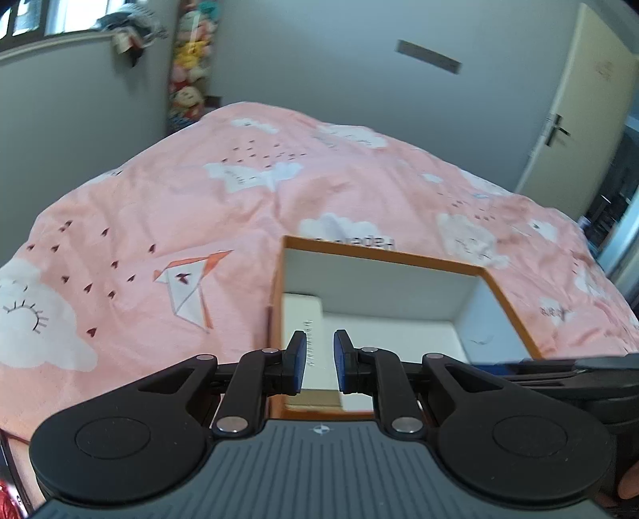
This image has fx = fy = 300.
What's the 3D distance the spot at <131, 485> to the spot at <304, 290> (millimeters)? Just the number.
285
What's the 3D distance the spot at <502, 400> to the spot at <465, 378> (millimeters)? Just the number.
19
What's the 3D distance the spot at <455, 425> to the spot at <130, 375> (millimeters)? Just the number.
234
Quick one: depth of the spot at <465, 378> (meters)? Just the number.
0.080
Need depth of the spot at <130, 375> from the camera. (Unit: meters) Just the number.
0.189
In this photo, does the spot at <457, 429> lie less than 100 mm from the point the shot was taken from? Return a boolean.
True
